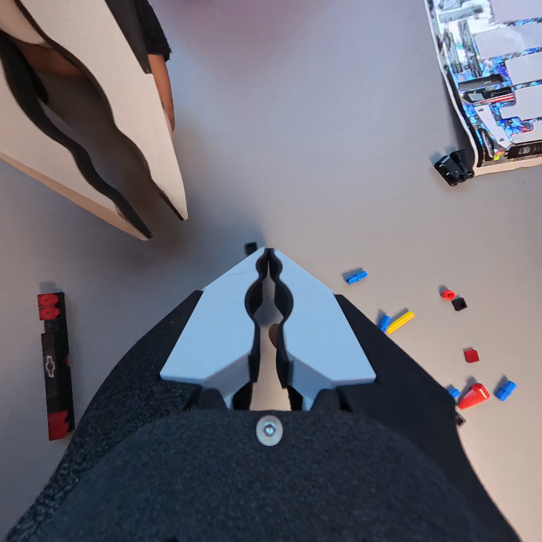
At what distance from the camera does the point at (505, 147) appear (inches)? 6.6
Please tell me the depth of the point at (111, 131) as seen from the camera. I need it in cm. 15.7
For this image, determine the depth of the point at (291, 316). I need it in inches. 3.3
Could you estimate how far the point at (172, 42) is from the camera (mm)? 162
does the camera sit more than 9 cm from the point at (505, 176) yes
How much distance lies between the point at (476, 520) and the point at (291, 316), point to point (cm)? 5.9
